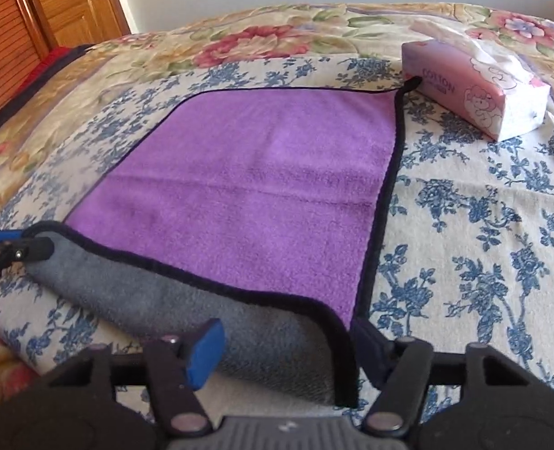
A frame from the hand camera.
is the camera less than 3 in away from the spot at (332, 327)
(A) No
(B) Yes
A
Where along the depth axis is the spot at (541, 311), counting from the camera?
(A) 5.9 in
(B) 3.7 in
A
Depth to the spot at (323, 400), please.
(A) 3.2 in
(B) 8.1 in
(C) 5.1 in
C
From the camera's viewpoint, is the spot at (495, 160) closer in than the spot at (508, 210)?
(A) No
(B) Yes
A
